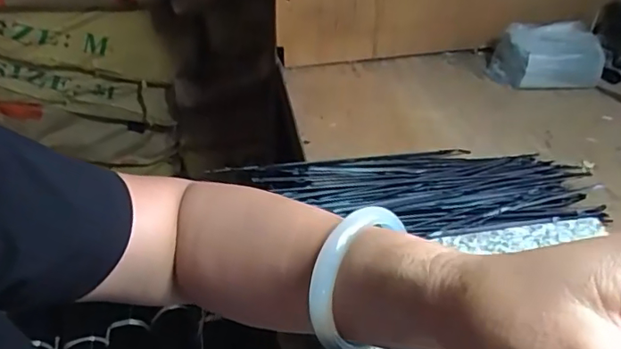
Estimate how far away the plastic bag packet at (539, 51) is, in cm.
68.2
